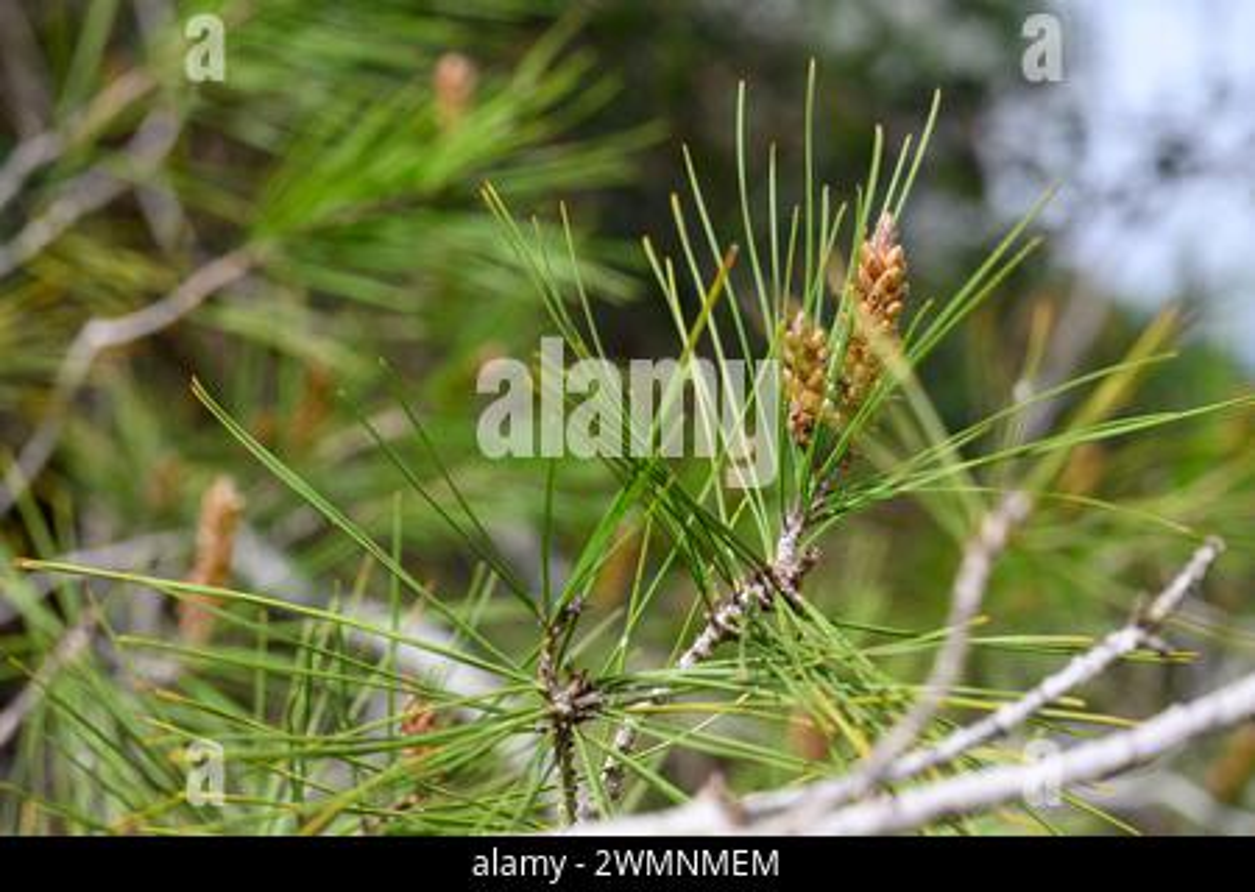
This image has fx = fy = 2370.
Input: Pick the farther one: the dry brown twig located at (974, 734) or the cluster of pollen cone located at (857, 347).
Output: The cluster of pollen cone
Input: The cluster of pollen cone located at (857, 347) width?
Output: Approx. 1.6 centimetres
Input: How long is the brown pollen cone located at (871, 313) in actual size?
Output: Approx. 3.4 centimetres
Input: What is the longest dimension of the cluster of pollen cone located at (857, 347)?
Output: Approx. 3.9 centimetres
